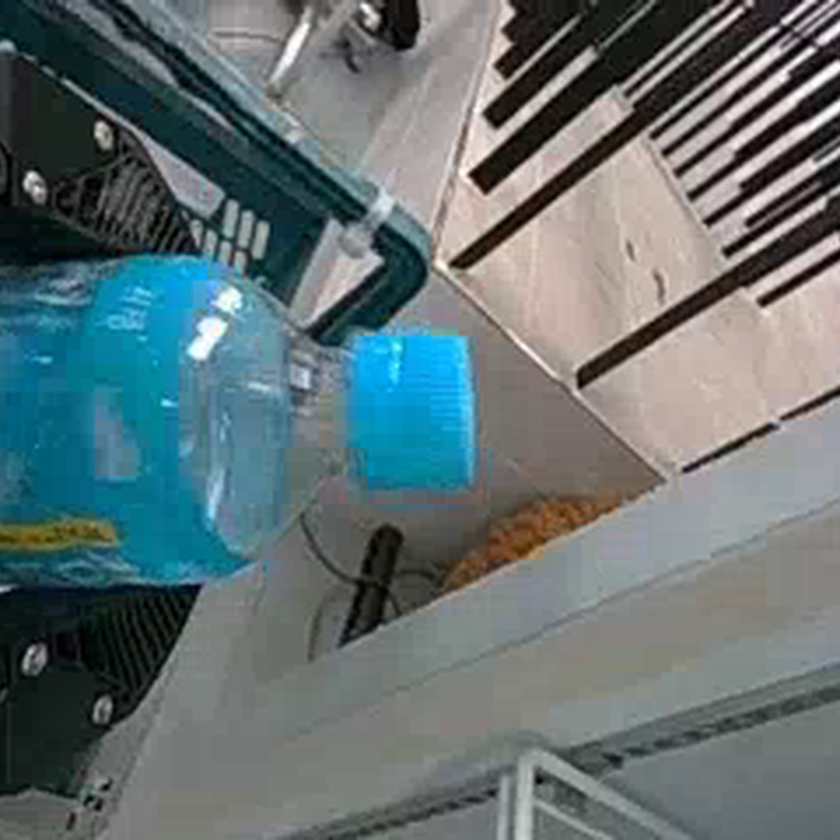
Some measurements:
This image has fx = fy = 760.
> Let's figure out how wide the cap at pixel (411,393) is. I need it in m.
0.027 metres or so.
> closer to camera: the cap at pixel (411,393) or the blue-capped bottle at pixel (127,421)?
The blue-capped bottle, by the look of it.
